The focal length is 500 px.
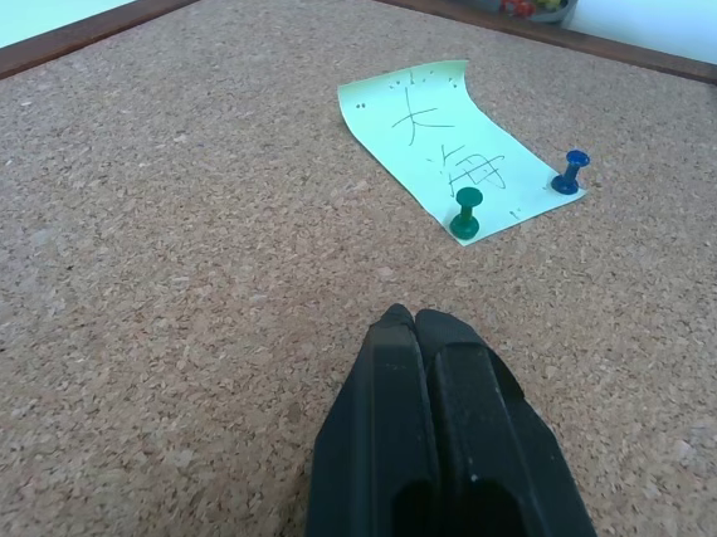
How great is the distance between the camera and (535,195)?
0.149 meters

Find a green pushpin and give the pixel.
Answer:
[466, 214]

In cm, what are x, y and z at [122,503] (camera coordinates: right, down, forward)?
(-3.9, 3.9, 8.2)

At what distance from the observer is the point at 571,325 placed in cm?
11.4

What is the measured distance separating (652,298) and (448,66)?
0.115m

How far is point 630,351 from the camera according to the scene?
0.109 metres

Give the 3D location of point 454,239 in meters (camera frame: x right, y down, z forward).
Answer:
(0.026, -0.008, 0.133)

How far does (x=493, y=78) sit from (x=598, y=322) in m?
0.129

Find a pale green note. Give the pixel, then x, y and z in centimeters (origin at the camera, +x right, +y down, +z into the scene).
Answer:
(457, 145), at (3.3, -4.1, 16.5)

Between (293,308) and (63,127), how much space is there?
107 millimetres

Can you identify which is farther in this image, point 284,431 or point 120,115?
point 120,115

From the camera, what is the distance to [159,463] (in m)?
0.087

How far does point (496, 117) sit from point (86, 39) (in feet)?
0.541

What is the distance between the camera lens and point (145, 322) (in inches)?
4.26

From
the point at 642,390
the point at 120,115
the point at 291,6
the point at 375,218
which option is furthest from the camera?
the point at 291,6

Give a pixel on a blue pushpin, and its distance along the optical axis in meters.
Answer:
(572,171), 0.145 meters

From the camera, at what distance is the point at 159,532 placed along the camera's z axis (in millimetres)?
79

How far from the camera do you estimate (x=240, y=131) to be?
164 millimetres

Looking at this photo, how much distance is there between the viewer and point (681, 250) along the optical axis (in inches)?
5.31

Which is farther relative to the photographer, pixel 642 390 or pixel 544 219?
pixel 544 219
